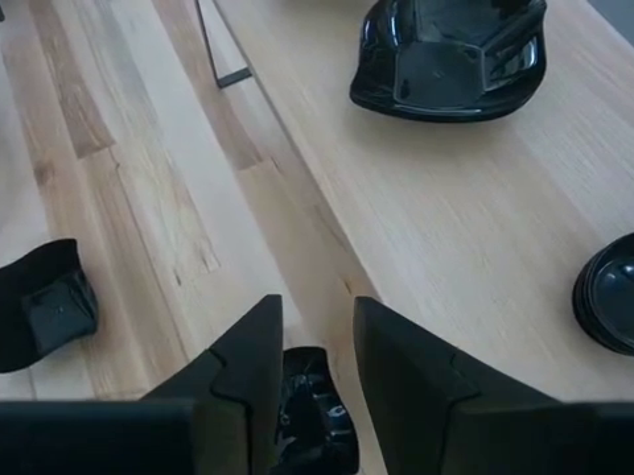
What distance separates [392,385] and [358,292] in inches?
10.77

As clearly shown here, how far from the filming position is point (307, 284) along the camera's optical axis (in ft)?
1.161

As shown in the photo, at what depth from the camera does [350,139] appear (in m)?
0.231

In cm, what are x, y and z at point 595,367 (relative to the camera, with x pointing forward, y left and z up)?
(18.9, -11.7, -5.5)

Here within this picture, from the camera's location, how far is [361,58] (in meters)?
0.216

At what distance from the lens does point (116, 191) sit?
38.3 cm

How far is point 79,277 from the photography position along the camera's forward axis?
32.9 cm

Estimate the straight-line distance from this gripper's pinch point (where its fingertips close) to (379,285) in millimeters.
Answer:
98

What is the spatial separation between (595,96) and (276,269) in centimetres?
24.0

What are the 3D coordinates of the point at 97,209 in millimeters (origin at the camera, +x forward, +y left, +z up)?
(376, 203, 26)

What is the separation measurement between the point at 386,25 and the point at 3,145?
0.393 m

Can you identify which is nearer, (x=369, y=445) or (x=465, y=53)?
(x=465, y=53)

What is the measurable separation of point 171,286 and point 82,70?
0.266 meters

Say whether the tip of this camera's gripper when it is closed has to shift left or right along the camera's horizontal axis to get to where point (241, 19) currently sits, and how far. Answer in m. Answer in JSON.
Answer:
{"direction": "left", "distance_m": 0.049}

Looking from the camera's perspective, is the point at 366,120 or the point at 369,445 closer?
the point at 366,120

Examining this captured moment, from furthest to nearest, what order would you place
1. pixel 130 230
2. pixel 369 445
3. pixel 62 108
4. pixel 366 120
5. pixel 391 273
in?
pixel 62 108 > pixel 130 230 > pixel 369 445 > pixel 366 120 > pixel 391 273

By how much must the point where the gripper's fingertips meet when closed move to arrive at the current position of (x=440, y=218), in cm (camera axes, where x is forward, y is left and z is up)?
(10.5, -5.9, 2.9)

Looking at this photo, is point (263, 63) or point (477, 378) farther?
point (263, 63)

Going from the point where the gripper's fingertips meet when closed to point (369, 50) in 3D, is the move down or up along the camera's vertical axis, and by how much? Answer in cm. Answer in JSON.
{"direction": "up", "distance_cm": 11.4}

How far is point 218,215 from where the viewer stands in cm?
37.5

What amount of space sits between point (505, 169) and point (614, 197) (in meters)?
0.052

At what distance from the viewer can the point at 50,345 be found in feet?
1.054

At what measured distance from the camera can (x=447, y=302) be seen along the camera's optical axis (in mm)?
200

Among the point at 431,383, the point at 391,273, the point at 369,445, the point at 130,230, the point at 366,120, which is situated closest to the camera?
the point at 431,383

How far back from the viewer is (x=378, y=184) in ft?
0.727

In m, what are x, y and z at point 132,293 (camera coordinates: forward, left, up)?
(0.349, 0.157, -0.048)

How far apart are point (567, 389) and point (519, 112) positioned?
0.140 m
